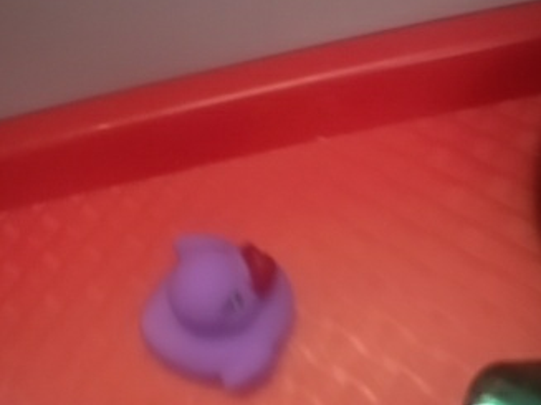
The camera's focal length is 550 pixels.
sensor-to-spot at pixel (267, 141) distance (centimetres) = 16.0
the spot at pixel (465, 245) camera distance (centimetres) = 14.4
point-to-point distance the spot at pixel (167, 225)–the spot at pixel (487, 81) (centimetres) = 9.8
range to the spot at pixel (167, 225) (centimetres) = 15.3
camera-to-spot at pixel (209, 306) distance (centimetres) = 11.8
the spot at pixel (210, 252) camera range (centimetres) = 12.3
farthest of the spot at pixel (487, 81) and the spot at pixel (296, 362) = spot at pixel (487, 81)
